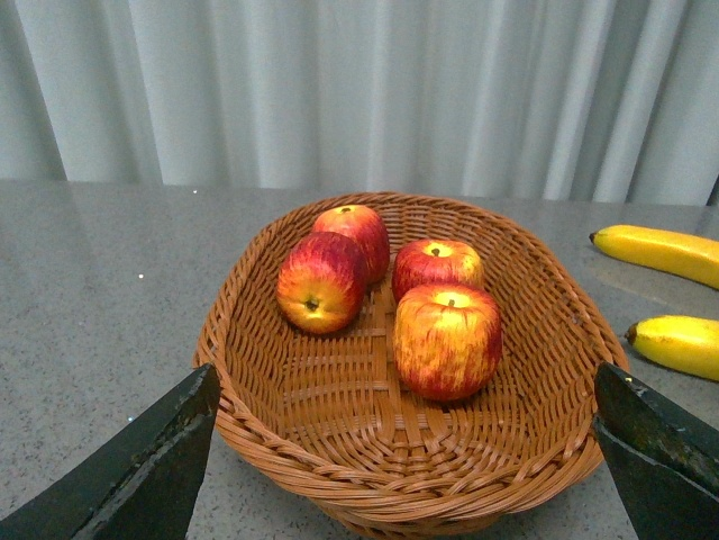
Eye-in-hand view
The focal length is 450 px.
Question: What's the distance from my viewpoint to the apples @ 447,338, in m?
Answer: roughly 0.250 metres

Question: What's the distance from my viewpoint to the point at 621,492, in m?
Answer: roughly 0.089 metres

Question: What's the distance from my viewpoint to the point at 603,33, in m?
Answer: roughly 0.547 metres

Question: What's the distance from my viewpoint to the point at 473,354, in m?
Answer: roughly 0.250 metres

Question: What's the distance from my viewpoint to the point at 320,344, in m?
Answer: roughly 0.336 metres

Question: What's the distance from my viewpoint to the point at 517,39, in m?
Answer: roughly 0.574 metres

